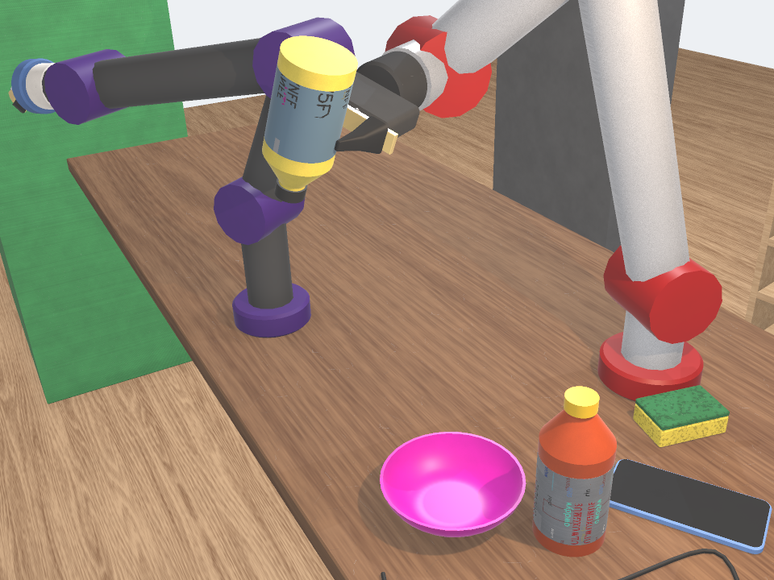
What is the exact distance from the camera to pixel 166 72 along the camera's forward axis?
101.2cm

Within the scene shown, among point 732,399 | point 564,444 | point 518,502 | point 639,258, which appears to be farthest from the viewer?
point 732,399

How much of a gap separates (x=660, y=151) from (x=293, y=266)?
26.03 inches

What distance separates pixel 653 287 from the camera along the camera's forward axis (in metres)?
0.90

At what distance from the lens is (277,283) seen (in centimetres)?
111.0

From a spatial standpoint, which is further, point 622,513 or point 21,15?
point 21,15

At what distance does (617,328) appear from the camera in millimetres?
1117

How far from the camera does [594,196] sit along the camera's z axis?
204.0 cm

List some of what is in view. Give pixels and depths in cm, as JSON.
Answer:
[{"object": "sponge", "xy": [680, 416], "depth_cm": 89.4}, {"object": "bottle", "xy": [574, 477], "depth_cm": 71.6}]

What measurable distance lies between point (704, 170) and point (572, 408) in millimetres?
3420

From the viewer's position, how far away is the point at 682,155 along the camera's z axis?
3977mm

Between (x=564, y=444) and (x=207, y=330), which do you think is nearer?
(x=564, y=444)

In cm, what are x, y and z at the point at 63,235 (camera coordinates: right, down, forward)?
(-85.2, -14.3, 213.8)

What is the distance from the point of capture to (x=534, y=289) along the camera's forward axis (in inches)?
48.11

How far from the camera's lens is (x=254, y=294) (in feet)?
3.67

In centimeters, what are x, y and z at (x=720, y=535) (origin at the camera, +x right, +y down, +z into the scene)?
(31.5, 23.2, 76.8)

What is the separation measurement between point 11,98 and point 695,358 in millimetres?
1007

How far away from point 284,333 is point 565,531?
510 millimetres
